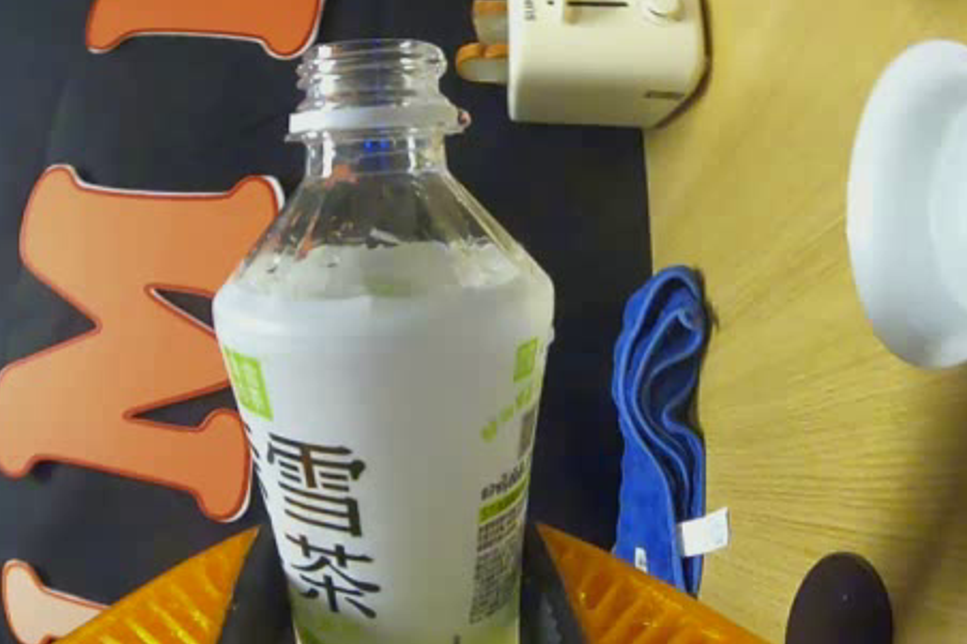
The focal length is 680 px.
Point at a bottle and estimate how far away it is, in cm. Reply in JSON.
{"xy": [388, 300], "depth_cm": 8.9}
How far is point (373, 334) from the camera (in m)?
0.088
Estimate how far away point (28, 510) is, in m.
0.569
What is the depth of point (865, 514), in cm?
20.4
